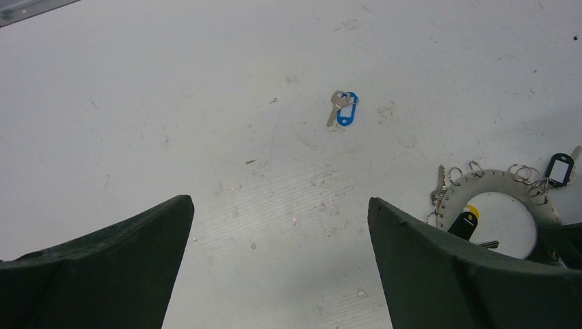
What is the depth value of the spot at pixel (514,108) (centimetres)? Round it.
38 centimetres
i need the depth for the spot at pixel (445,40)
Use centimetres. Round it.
41 centimetres
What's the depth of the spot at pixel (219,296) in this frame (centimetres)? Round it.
37 centimetres
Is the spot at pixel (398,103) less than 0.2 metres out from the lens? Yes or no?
no
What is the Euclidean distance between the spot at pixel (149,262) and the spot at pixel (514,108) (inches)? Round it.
18 inches
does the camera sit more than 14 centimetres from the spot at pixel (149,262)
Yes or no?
no
